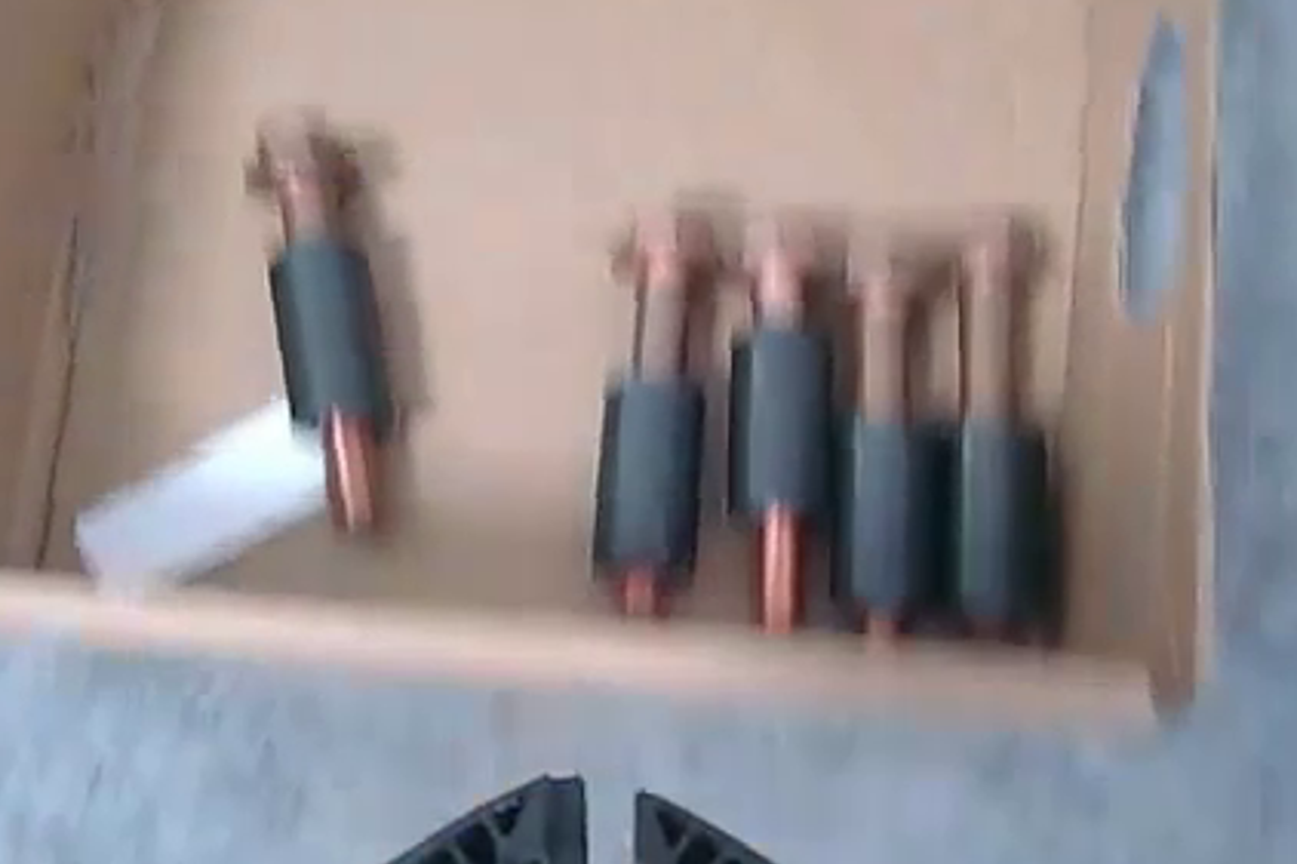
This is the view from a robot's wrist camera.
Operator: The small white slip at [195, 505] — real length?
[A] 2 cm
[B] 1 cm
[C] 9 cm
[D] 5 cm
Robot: [D]
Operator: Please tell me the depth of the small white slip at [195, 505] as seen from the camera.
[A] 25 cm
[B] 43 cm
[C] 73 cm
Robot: [A]
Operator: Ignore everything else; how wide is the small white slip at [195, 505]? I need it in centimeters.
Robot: 2 cm
